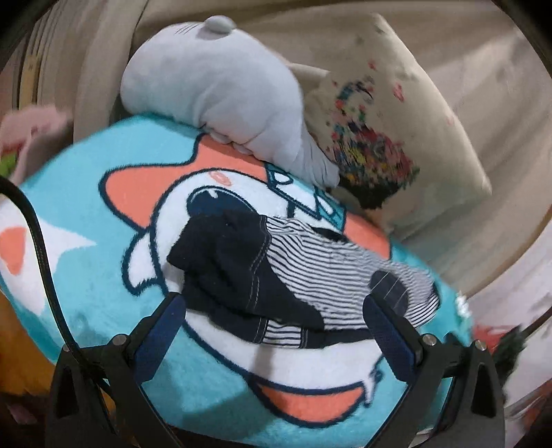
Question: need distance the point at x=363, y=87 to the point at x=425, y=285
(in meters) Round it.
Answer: Looks like 0.36 meters.

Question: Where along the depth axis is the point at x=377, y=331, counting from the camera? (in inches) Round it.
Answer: 3 inches.

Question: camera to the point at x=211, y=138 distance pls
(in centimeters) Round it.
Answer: It's about 35 centimeters away.

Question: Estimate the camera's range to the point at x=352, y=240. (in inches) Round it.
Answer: It's roughly 13 inches from the lens.

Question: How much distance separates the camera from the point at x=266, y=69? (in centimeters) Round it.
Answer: Around 24 centimeters.

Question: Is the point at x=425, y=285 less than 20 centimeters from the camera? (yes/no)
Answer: No

